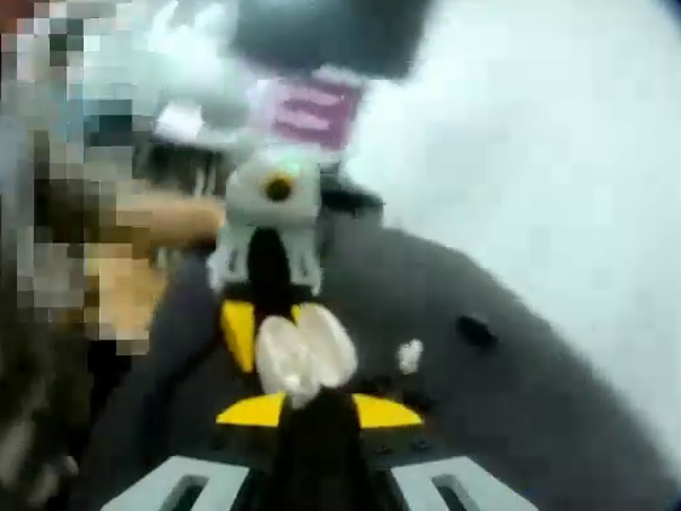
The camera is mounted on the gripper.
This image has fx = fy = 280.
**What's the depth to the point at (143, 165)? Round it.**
157 cm.

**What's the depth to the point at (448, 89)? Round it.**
100 cm.

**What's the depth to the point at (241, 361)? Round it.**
16 cm.

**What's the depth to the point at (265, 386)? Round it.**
14 cm.

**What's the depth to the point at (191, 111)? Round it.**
203 cm.

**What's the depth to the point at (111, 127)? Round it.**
151 cm.

